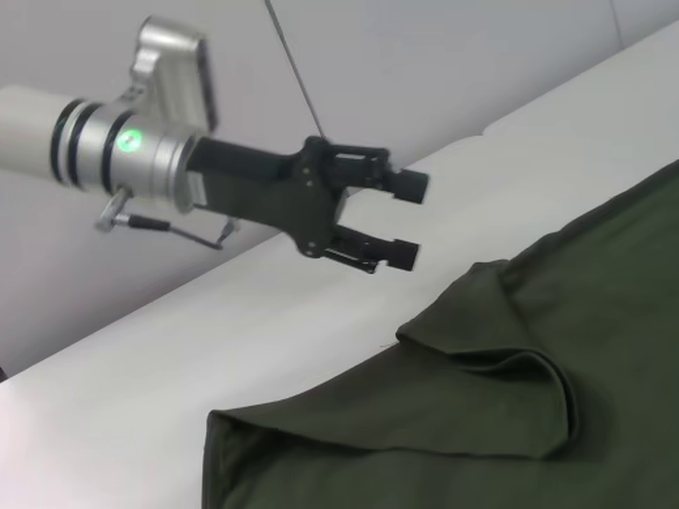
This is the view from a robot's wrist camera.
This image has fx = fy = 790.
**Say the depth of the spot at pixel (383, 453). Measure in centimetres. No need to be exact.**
43 centimetres

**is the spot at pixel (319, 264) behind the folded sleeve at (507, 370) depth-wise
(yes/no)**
yes

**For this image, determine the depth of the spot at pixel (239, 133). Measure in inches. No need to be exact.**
32 inches

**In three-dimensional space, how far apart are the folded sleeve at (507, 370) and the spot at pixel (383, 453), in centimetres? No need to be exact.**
8 centimetres

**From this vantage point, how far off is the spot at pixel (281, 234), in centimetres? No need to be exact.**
82 centimetres

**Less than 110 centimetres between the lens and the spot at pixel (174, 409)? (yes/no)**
yes

